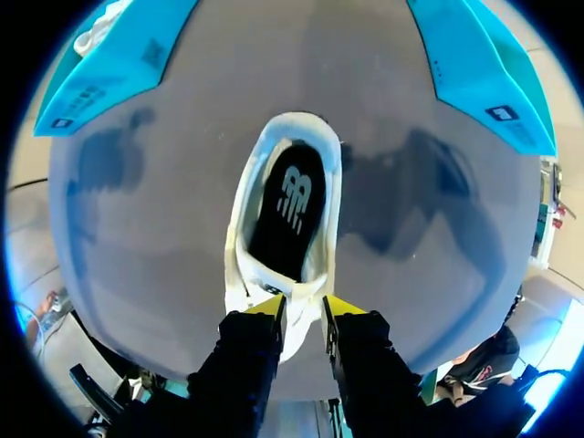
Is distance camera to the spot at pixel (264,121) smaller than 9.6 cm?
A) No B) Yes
A)

